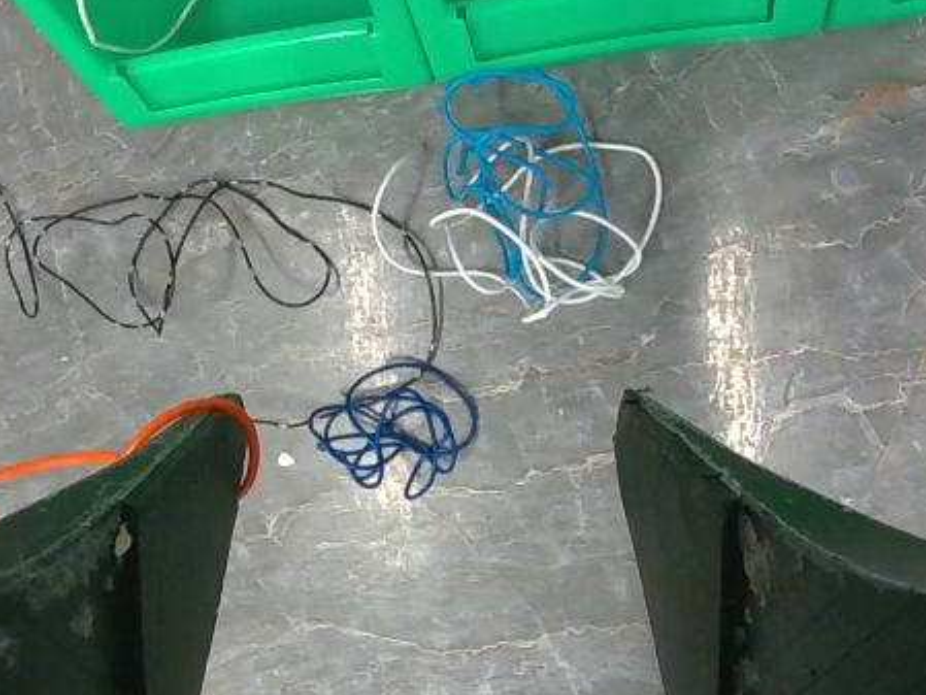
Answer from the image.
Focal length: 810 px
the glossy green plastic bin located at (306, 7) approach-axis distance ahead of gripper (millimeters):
199
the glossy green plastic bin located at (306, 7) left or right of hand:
left
